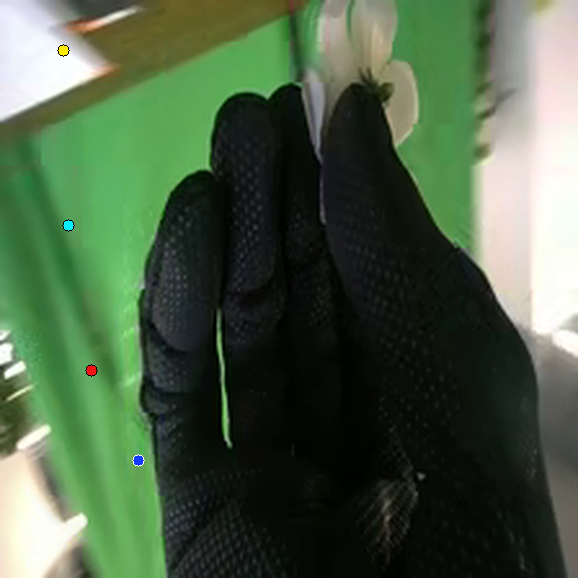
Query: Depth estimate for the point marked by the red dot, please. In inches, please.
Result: About 45.7 in.
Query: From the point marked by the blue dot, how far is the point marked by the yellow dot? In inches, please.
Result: About 49.6 in.
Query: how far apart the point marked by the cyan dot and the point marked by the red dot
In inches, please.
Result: About 12.9 in.
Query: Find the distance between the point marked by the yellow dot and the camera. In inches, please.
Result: About 8.5 in.
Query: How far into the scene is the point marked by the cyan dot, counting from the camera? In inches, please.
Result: About 43.1 in.
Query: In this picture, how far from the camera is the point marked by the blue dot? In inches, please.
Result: About 49.3 in.
